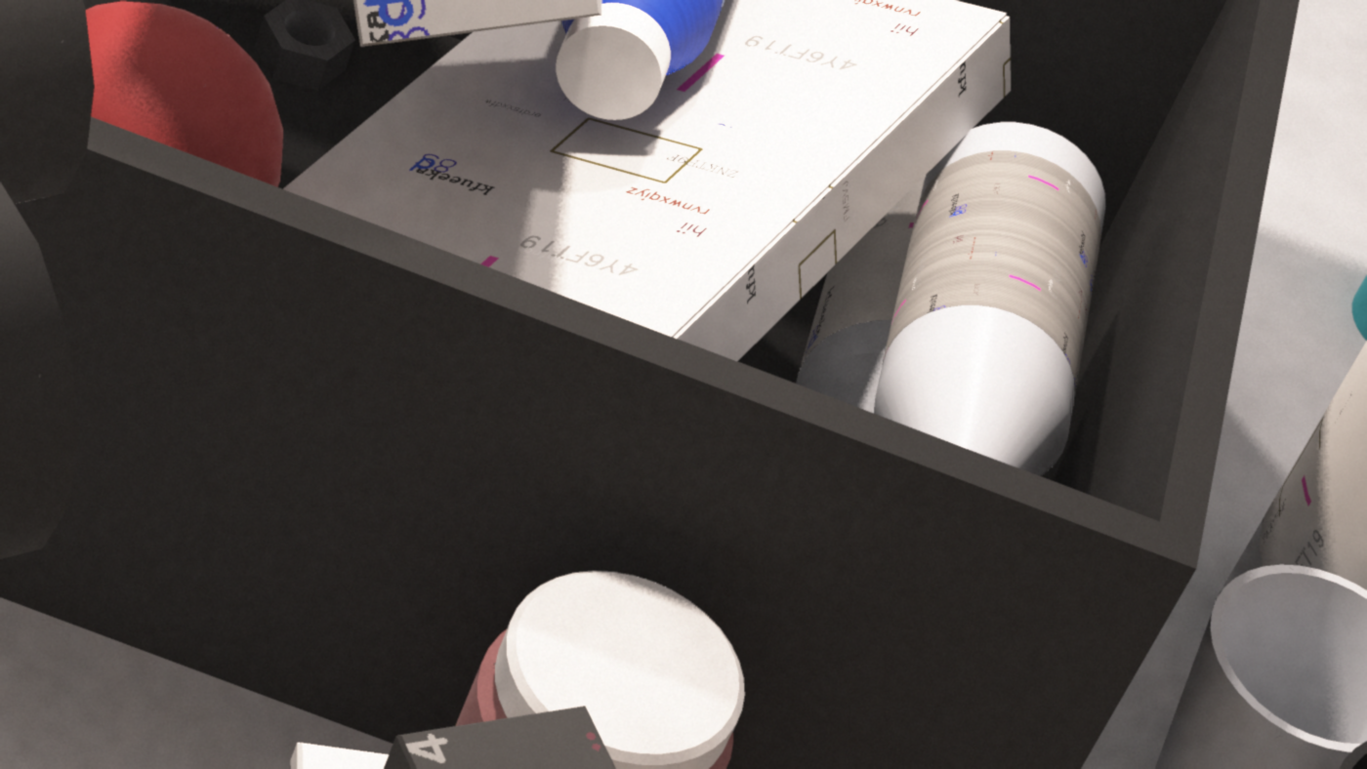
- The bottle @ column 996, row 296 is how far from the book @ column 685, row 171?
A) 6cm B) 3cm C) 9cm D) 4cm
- C
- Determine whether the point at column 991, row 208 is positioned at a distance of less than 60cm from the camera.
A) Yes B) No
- B
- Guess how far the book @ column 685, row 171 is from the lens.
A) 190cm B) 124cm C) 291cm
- B
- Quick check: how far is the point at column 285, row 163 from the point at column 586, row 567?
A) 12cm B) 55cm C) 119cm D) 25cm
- D
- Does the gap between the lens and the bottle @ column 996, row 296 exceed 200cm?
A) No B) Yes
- A
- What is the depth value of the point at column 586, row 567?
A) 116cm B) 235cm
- A
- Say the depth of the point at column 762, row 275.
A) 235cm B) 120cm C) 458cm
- B
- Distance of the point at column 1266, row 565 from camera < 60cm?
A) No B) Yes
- A
